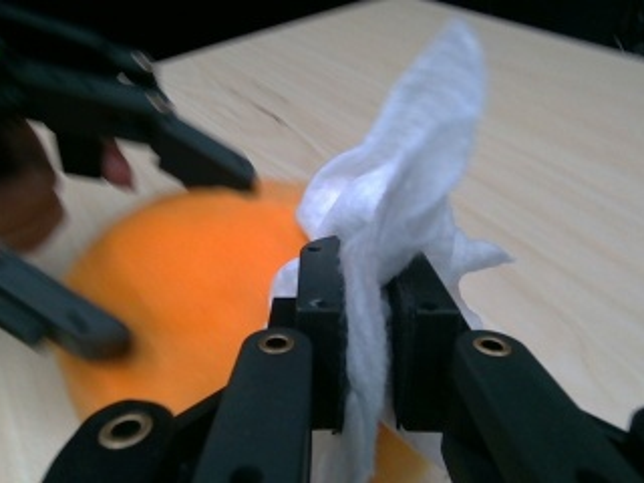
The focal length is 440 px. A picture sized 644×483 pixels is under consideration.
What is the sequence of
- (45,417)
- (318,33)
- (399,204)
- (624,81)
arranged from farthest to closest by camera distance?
(318,33)
(624,81)
(45,417)
(399,204)

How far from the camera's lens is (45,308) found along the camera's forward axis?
0.101 metres

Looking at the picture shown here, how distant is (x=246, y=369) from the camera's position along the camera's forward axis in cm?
6.1

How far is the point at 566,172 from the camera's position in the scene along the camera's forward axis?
0.303 metres

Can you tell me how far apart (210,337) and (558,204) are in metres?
0.255

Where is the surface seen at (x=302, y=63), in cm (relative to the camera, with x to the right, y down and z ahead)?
(-2.0, -18.6, 45.6)

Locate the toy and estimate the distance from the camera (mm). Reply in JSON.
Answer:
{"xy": [180, 272], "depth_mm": 115}

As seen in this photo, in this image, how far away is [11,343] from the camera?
216mm

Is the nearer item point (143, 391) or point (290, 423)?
point (290, 423)

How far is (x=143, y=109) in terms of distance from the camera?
14.8 centimetres

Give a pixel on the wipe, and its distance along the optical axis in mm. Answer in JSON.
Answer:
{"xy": [411, 172], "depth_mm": 81}

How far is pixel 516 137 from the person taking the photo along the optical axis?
0.336 m

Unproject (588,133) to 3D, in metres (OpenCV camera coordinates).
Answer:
(0.204, -0.083, 0.337)

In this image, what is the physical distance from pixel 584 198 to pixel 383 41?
0.306m

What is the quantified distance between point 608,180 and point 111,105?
11.93 inches

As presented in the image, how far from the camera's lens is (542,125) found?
348 mm

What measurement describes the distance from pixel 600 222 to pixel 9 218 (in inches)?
11.96

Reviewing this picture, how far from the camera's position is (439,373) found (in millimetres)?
74

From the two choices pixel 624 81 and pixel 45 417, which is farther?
pixel 624 81
